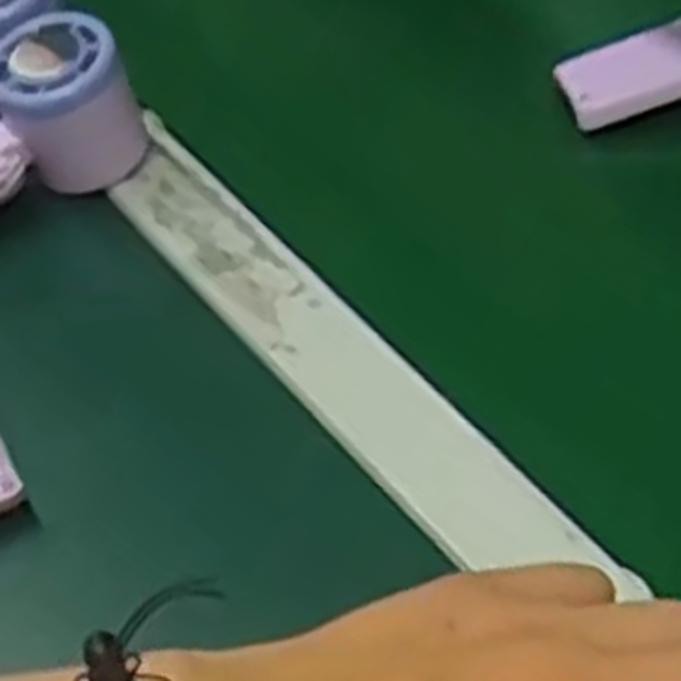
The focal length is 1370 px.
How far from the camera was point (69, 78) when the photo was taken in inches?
22.62

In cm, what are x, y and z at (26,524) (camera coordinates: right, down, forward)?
(-11.1, 6.5, 48.3)

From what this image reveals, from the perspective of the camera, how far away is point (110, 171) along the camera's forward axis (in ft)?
1.988

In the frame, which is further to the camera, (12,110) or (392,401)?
(12,110)

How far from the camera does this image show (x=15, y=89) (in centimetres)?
57.9

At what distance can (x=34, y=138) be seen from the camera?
0.586 m

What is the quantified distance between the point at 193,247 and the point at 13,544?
0.156 metres

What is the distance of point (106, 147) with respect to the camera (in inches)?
23.54

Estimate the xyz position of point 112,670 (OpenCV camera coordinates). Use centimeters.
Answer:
(-5.0, 7.2, 29.3)

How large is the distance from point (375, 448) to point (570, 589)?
166 mm

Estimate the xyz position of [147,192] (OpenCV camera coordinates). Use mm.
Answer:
(-83, -63, 600)

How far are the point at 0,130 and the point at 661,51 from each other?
0.291m

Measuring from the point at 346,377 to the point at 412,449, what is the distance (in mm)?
44

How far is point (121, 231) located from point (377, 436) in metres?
0.163

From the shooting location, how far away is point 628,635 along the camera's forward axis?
31.0cm

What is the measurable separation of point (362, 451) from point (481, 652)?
0.193 metres

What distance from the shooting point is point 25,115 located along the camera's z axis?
0.581 m

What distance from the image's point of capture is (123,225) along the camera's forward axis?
594 millimetres

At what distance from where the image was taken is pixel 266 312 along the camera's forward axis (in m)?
0.545

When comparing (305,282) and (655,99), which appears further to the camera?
(655,99)
